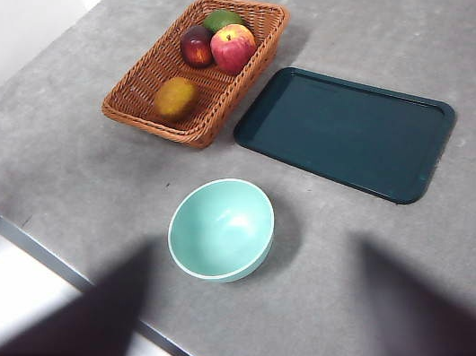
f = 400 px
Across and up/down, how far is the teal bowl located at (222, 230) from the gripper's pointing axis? 1.6 inches left, then 7.7 inches down
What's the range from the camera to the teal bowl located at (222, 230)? Approximately 19.0 inches
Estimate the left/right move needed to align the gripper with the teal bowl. 1.6 inches left
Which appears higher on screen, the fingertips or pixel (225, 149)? Pixel (225, 149)
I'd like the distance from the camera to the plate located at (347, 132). Approximately 21.5 inches
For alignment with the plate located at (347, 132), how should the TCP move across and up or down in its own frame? 4.9 inches right, then 4.2 inches down
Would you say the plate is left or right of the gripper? Right
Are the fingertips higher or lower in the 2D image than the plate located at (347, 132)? Lower
